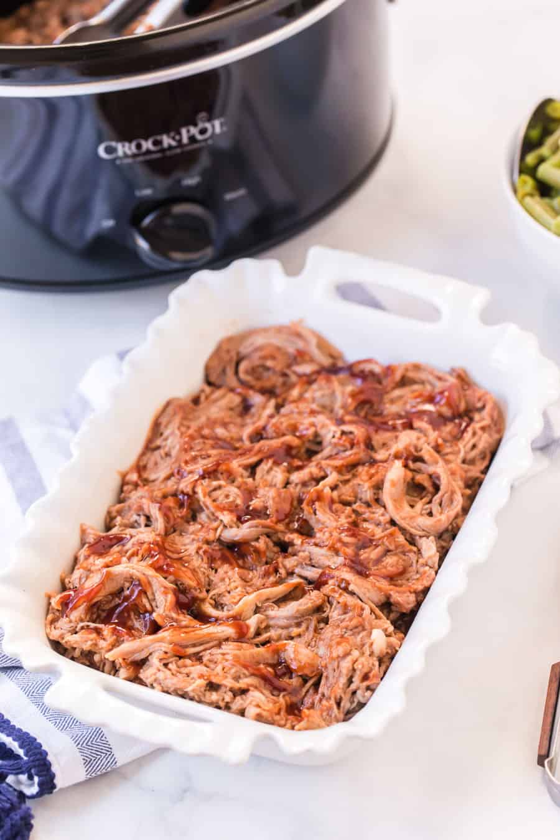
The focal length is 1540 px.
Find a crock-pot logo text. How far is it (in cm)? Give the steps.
Pixel: (165, 140)
Edges: (99, 155), (226, 125)
Size in pixels = √((226 - 99)² + (155 - 125)²) = 130 px
Real size ≈ 8.7 cm
Depth = focal length × real size / size in pixels = 1540 × 8.7 / 130 = 103.1 cm
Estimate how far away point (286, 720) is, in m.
0.841
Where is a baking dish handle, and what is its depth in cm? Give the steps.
Pixel: (148, 722)
Edges: (48, 690), (250, 753)
Size in pixels = √((250 - 48)² + (753 - 690)²) = 212 px
Real size ≈ 11.2 cm
Depth = focal length × real size / size in pixels = 1540 × 11.2 / 212 = 81.4 cm
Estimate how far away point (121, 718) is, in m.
0.818
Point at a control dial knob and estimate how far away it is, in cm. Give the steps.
Pixel: (175, 236)
Edges: (134, 242), (215, 229)
Size in pixels = √((215 - 134)² + (242 - 229)²) = 82 px
Real size ≈ 5.6 cm
Depth = focal length × real size / size in pixels = 1540 × 5.6 / 82 = 105.2 cm
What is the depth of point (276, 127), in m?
1.058
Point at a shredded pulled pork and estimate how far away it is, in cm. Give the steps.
Pixel: (278, 528)
Edges: (110, 673), (463, 371)
Size in pixels = √((463 - 110)² + (673 - 371)²) = 465 px
Real size ≈ 28.1 cm
Depth = focal length × real size / size in pixels = 1540 × 28.1 / 465 = 93.1 cm
